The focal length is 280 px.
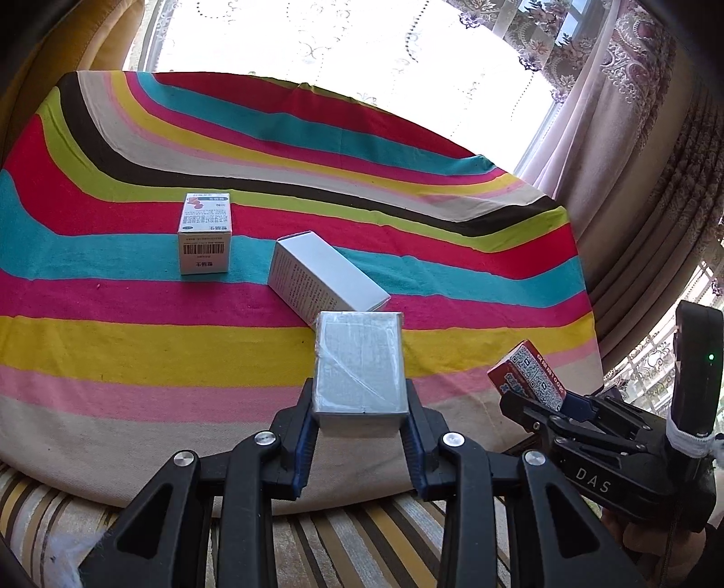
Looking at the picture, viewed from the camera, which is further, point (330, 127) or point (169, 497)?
point (330, 127)

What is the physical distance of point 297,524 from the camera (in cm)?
11.1

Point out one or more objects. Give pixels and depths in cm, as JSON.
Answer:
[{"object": "plain white box", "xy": [326, 281], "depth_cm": 16.9}, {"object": "striped cloth", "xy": [135, 343], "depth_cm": 13.2}, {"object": "small barcode box", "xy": [205, 233], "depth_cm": 16.5}, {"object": "grey wrapped box", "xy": [359, 367], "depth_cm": 9.7}]

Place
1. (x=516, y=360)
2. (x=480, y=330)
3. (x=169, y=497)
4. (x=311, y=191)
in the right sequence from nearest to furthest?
(x=169, y=497), (x=516, y=360), (x=480, y=330), (x=311, y=191)

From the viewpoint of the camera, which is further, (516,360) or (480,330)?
(480,330)

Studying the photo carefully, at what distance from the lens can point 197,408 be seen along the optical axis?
0.414ft

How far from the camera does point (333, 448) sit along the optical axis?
14.1 cm

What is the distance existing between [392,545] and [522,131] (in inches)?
34.46

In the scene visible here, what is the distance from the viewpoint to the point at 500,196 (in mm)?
497

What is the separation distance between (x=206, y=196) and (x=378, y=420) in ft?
0.700

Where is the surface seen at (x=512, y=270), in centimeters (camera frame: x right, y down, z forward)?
(26.8, -7.4, 42.7)

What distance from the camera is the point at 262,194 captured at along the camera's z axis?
30.6cm

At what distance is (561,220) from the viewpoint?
16.02 inches

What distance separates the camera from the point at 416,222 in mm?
407

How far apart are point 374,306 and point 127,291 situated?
0.178 meters

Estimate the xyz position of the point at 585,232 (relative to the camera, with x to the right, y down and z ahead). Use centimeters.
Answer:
(62.6, -22.0, 55.1)

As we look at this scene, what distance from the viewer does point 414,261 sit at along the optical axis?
30.7 cm

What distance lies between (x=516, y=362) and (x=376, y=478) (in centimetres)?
11.2
